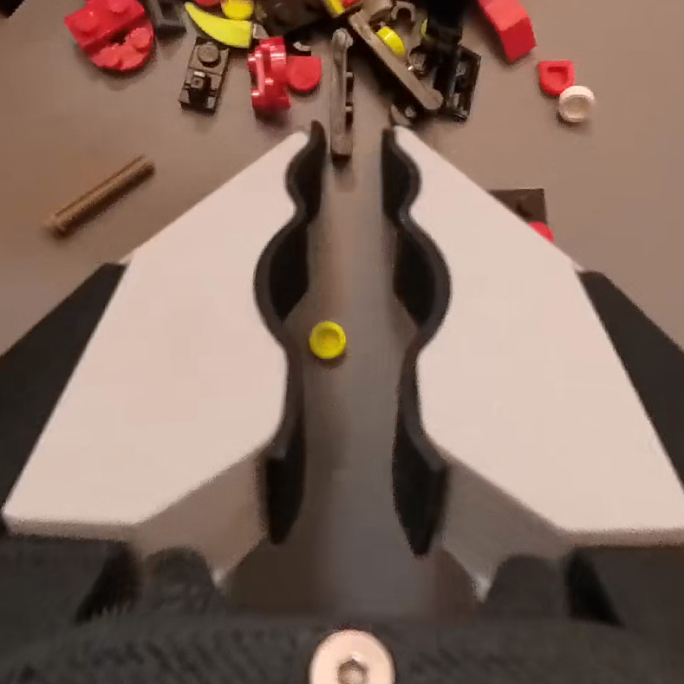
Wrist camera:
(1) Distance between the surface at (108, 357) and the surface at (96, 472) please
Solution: 15 millimeters
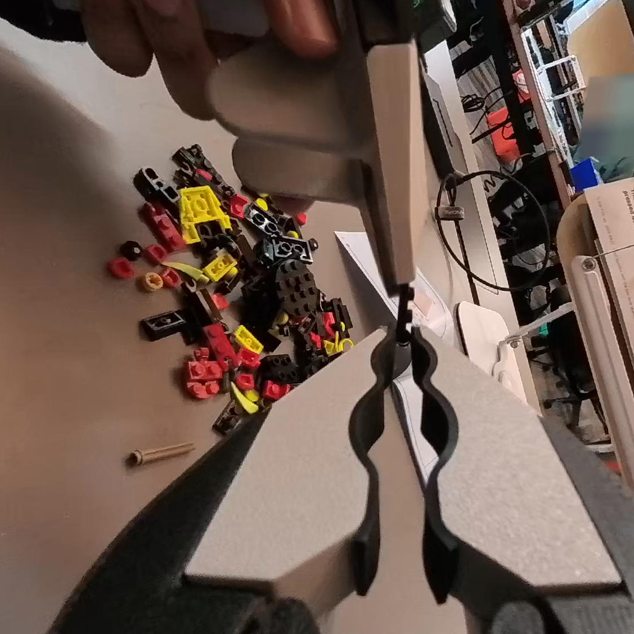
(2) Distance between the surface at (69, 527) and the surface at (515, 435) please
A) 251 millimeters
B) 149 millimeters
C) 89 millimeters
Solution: B
